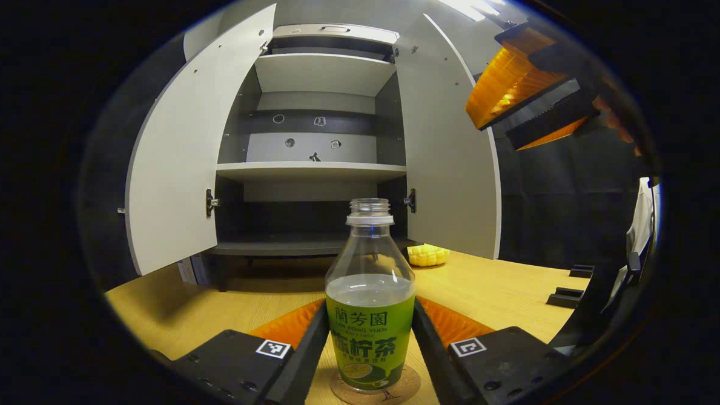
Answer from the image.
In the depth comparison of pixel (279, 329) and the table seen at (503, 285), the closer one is pixel (279, 329).
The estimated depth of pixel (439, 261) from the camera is 57 cm.
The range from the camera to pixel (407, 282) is 11 cm.
